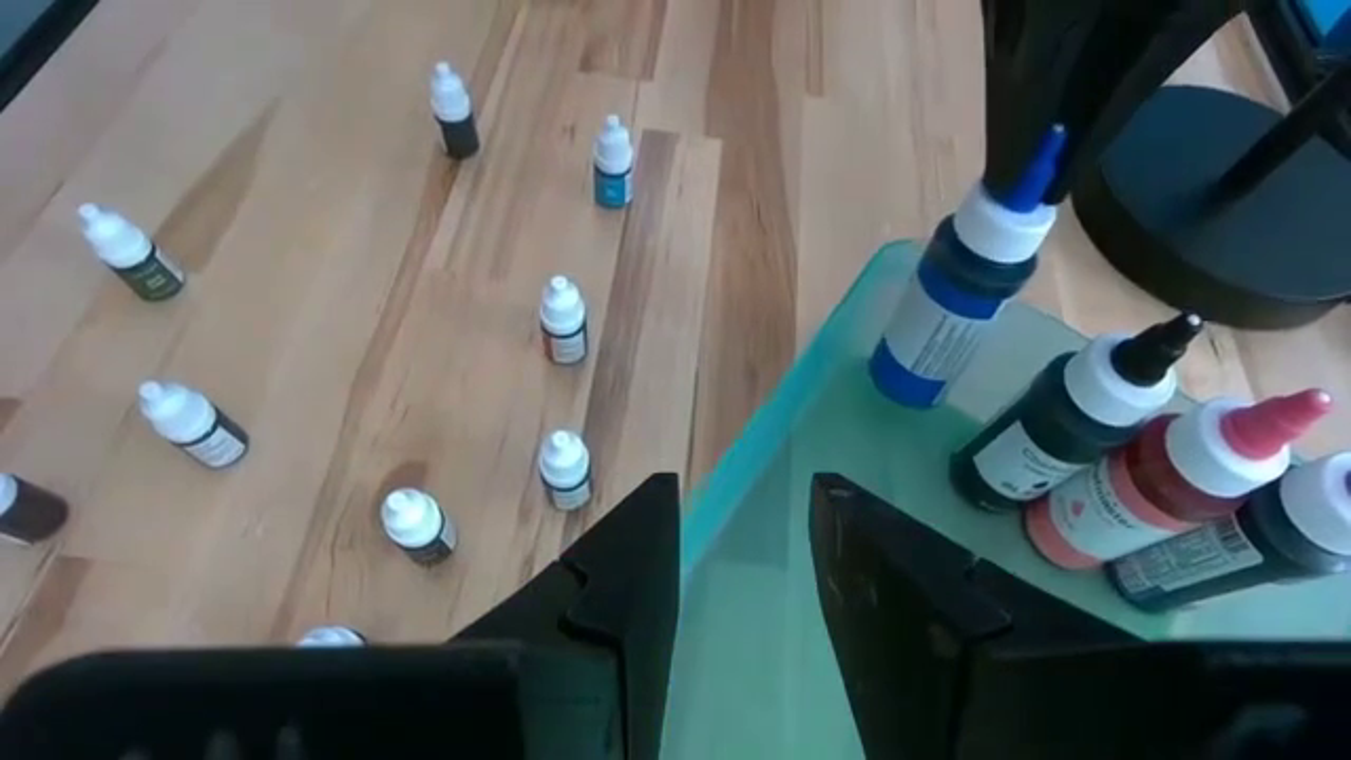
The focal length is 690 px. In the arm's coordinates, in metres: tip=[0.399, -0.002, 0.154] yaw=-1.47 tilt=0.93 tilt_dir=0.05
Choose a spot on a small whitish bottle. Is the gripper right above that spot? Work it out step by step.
Small whitish bottle: at (564, 457)
Going straight down, the gripper lands at: (684, 676)
Offset right in the picture ≈ -0.045 m
Offset up in the picture ≈ 0.063 m
Picture right, in the arm's axes = (cos(yaw), sin(yaw)) = (cos(-1.47), sin(-1.47)) = (0.101, -0.995)
Picture up, in the arm's axes = (-sin(yaw), cos(yaw)) = (0.995, 0.101)
Move = offset right * picture right + offset up * picture up = -0.045 * (0.101, -0.995) + 0.063 * (0.995, 0.101) = (0.058, 0.051) m
Goal = tip + move = (0.399, -0.002) + (0.058, 0.051) = (0.457, 0.049) m
Length of the move = sqrt(0.058^2 + 0.051^2) = 0.077 m
Lined up (within 0.02 m)? 0.077 >= 0.02, so no
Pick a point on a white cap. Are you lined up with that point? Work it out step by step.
White cap: at (1001, 233)
Going straight down, the gripper lands at: (684, 676)
Offset right in the picture ≈ 0.091 m
Offset up in the picture ≈ 0.110 m
Picture right, in the arm's axes = (cos(yaw), sin(yaw)) = (cos(-1.47), sin(-1.47)) = (0.101, -0.995)
Picture up, in the arm's axes = (-sin(yaw), cos(yaw)) = (0.995, 0.101)
Move = offset right * picture right + offset up * picture up = 0.091 * (0.101, -0.995) + 0.110 * (0.995, 0.101) = (0.119, -0.079) m
Goal = tip + move = (0.399, -0.002) + (0.119, -0.079) = (0.518, -0.081) m
Length of the move = sqrt(0.119^2 + (-0.079)^2) = 0.143 m
Lined up (within 0.02 m)? 0.143 >= 0.02, so no
